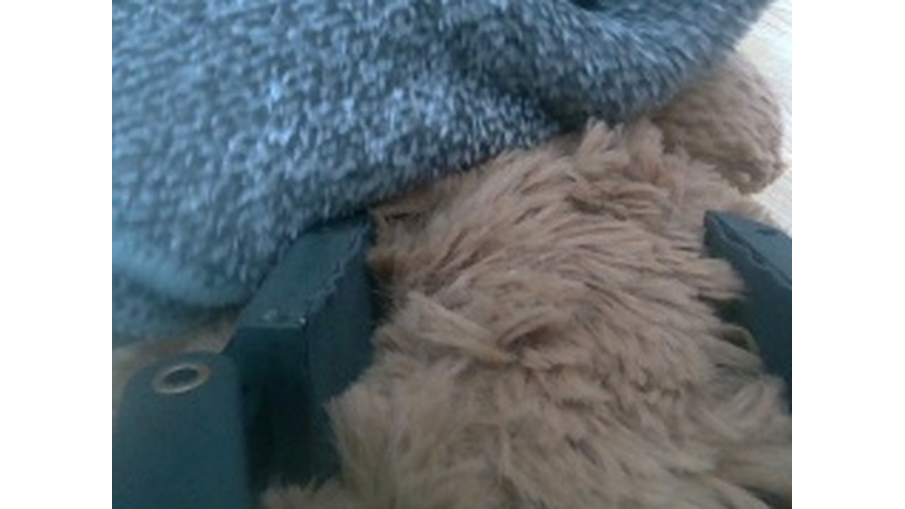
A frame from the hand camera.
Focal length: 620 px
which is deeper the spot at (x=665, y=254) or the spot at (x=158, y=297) The spot at (x=158, y=297), it's more distant.
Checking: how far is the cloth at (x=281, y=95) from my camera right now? Estimated at 4.3 in.
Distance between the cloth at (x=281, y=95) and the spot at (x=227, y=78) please Around 0.4 in.
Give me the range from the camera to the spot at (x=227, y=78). Roughly 4.3 in from the viewpoint.
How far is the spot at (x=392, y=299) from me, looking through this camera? About 3.6 in.
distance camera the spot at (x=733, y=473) The spot at (x=733, y=473) sits about 2.8 in away.
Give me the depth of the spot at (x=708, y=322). Approximately 3.3 in.
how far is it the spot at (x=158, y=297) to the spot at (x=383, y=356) My estimate is 2.2 in.
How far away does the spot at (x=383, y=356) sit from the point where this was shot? The spot at (x=383, y=356) sits about 3.4 in away.
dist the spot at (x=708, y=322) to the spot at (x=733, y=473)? About 0.8 in, straight-line.
